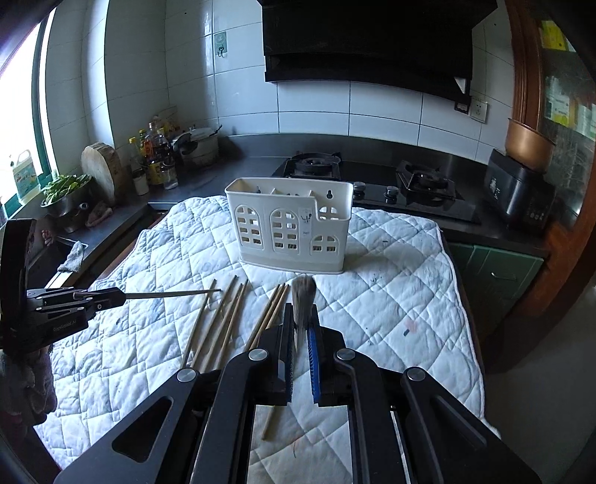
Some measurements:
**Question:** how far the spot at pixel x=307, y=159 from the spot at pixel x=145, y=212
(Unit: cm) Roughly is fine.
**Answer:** roughly 66 cm

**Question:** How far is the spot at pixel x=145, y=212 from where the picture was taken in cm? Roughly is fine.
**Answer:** It's roughly 73 cm from the lens.

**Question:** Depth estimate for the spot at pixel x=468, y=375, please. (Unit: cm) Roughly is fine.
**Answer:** Depth: 22 cm.

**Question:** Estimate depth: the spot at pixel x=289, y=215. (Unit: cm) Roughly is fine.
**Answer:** I'd estimate 33 cm.

